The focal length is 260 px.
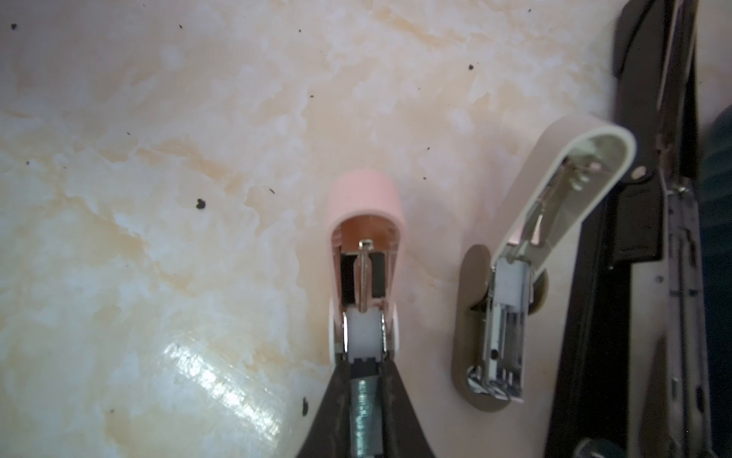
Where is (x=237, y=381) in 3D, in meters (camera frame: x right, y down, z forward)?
(-0.056, 0.063, 0.114)

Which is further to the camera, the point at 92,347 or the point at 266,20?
the point at 266,20

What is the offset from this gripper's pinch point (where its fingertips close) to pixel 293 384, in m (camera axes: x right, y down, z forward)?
(-0.031, 0.015, 0.021)

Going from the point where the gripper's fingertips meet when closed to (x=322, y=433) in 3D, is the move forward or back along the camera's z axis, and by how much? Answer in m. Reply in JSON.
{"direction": "back", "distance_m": 0.032}

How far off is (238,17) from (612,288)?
0.25 m

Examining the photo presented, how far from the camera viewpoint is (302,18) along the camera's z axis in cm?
16.2

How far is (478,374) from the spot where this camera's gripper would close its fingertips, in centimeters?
5.2

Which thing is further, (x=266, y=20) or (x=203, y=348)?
(x=266, y=20)

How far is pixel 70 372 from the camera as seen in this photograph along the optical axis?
0.363 feet

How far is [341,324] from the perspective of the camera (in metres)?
0.09

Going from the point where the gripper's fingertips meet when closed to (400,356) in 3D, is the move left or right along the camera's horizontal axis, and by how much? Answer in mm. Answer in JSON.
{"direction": "right", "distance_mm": 18}

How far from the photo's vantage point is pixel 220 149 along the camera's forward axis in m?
0.14

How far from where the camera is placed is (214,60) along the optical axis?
0.15m

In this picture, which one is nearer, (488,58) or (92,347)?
(92,347)

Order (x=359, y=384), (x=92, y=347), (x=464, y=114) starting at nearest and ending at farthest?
(x=359, y=384) → (x=92, y=347) → (x=464, y=114)

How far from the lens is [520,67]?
0.16m

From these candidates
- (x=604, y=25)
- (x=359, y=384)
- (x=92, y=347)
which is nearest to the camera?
(x=359, y=384)

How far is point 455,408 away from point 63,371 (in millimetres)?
173

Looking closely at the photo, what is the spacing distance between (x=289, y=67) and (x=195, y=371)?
0.16 m

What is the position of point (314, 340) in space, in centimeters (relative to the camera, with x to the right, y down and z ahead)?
(-2.3, 4.8, 12.0)

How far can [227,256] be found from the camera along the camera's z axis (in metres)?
0.13

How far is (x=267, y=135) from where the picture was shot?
0.14 metres

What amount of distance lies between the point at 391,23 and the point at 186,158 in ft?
0.48

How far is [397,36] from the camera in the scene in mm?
163

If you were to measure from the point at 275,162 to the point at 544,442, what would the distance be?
18.1cm

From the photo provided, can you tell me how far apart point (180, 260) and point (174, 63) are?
109 millimetres

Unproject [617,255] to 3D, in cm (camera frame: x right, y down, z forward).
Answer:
(12.0, 1.1, 12.1)
